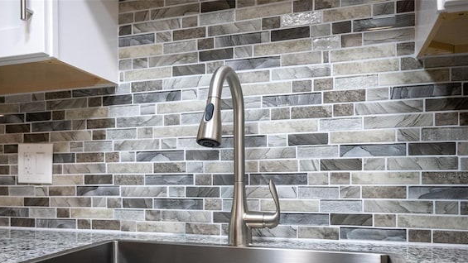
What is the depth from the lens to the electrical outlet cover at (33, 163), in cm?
139.8
